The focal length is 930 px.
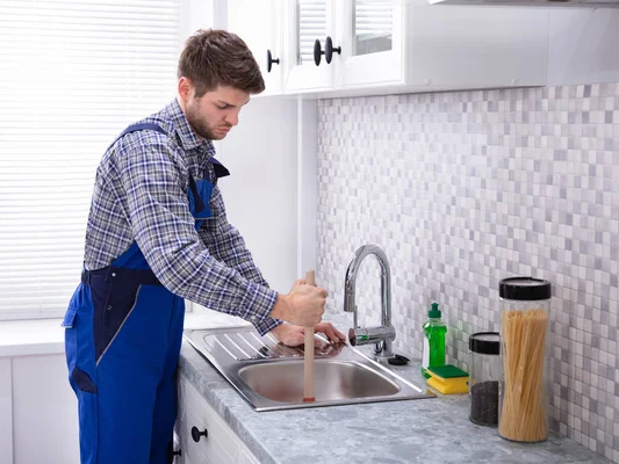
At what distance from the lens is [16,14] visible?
308 cm

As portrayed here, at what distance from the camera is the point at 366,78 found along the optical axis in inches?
73.6

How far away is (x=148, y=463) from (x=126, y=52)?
1.51 m

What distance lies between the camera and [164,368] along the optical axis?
234 cm

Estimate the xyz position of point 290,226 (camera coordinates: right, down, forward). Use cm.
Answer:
(-6, -2, 323)

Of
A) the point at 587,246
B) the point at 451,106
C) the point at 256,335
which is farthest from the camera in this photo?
the point at 256,335

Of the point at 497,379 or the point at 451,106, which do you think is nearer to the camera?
the point at 497,379

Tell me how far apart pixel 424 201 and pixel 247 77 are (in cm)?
54

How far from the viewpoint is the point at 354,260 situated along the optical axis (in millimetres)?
2248

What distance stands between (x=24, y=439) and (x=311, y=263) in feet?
3.56

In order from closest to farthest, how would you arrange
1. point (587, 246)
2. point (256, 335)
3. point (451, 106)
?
point (587, 246) < point (451, 106) < point (256, 335)

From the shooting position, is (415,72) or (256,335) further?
(256,335)

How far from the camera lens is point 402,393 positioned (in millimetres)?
2011

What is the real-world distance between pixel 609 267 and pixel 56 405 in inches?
75.7

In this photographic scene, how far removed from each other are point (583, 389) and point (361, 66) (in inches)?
29.9

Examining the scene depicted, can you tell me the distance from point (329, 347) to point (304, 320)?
47cm

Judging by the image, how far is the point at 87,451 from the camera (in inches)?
87.8

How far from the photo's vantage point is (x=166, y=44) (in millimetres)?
3240

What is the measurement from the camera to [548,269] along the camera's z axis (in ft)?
5.85

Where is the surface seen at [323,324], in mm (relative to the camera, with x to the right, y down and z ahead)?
(38, 249, 2517)

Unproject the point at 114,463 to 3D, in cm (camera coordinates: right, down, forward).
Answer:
(-46, 55, 222)

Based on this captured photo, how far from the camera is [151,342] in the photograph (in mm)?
2224
